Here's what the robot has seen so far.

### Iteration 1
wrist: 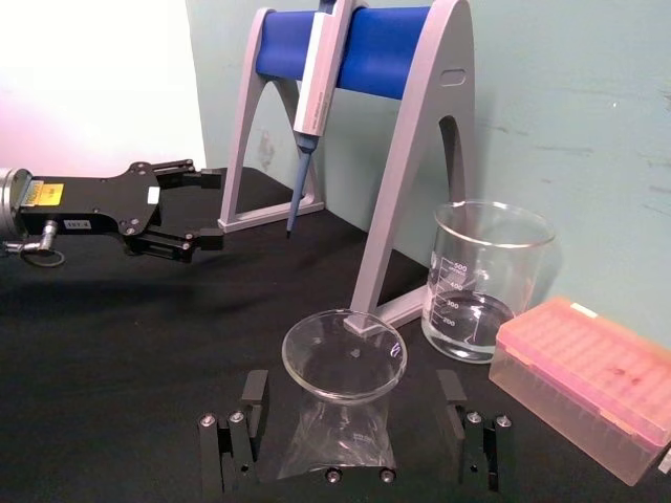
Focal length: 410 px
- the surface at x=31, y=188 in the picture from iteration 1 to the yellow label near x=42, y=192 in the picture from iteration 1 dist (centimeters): 0.9

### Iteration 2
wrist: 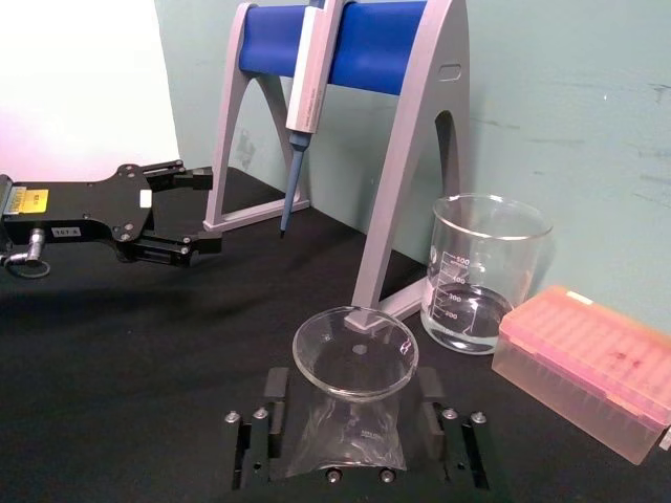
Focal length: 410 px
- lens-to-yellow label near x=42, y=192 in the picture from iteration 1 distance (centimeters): 31.7
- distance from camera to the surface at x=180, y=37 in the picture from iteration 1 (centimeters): 91.9
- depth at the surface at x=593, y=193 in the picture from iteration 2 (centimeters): 33.2
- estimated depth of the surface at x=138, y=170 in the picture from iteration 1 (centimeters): 35.4
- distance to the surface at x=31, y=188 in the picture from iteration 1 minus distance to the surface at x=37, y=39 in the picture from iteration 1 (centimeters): -48.0
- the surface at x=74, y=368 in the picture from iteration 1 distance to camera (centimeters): 33.3
